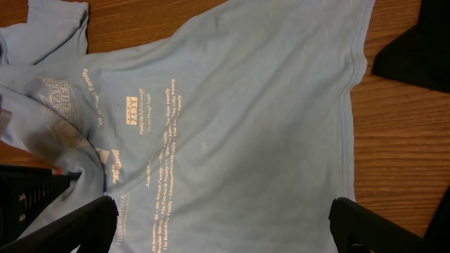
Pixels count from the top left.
How much reach is still needed along the approach axis to get level with the blue fabric at pixel (x=202, y=115)?
(A) 21.7 cm
(B) 39.7 cm

(A)

How much reach is still needed along the approach axis to get level with the black garment at pixel (x=413, y=60)?
(A) 74.5 cm
(B) 38.9 cm
(C) 20.3 cm

(C)

What two moves in the plane perpendicular to the gripper's axis would put the TCP in line with the black garment at pixel (x=413, y=60)?
(A) right: 22.2 cm, then down: 3.1 cm
(B) right: 22.2 cm, then up: 3.1 cm
(C) left: 22.2 cm, then down: 3.1 cm
(D) left: 22.2 cm, then up: 3.1 cm

(B)

Left or right of the gripper: the blue fabric at pixel (x=202, y=115)?
(A) right
(B) left

(B)

